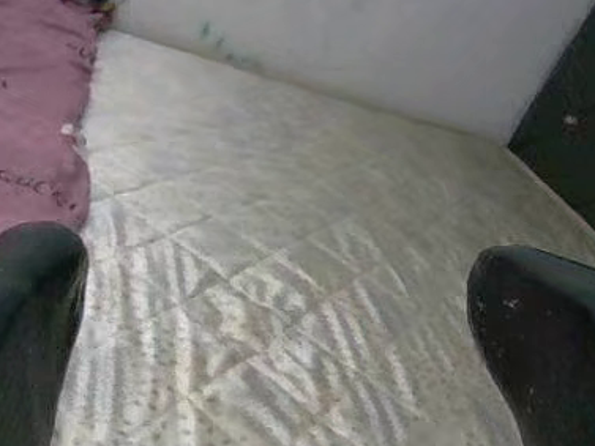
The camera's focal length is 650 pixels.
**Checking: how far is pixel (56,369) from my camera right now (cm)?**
9cm.

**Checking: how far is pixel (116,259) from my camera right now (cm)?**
68cm.

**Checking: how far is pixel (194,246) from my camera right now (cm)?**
77cm.

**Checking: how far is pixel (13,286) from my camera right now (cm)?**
7cm.

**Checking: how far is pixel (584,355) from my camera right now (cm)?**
8cm.

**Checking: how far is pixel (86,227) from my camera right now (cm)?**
71cm.

